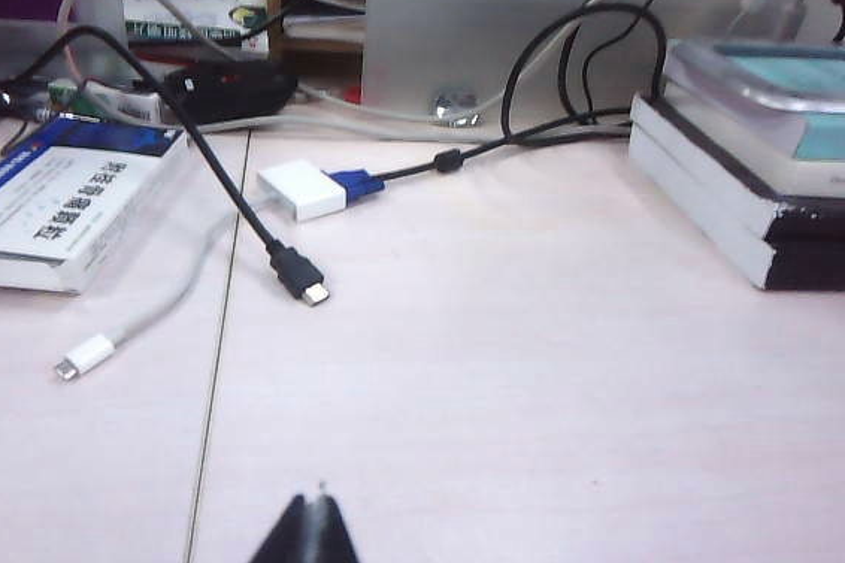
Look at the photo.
**Question:** Does the booklet located at [39, 205] lie closer than 10cm to the tips of the claw? (Y/N)
**Answer:** N

**Question:** In the left-right direction, how far is the white adapter located at [302, 190] from the fingers?
**Answer:** From here, 4.8cm left.

**Question:** how far forward along the tool axis is the white adapter located at [302, 190] relative to the finger tips
**Answer:** Something like 35.9cm.

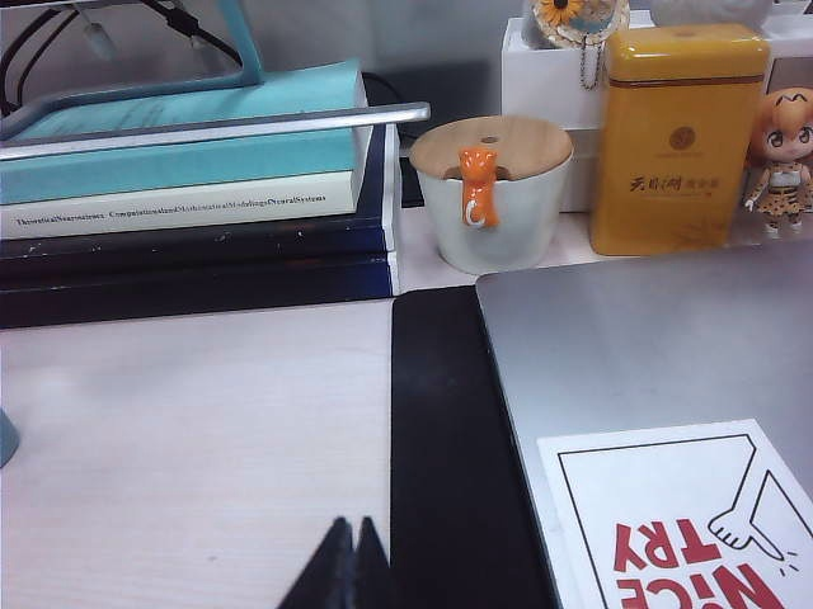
**Question:** Does the silver laptop located at [635, 343] lie closer than 50cm to the tips of the claw? (Y/N)
**Answer:** Y

**Question:** In the left-right direction, how far is the sprayer located at [5, 438] from the fingers?
**Answer:** From here, 20.1cm left.

**Question:** how far forward along the tool axis is the sprayer located at [5, 438] relative to the finger tips
**Answer:** Something like 14.8cm.

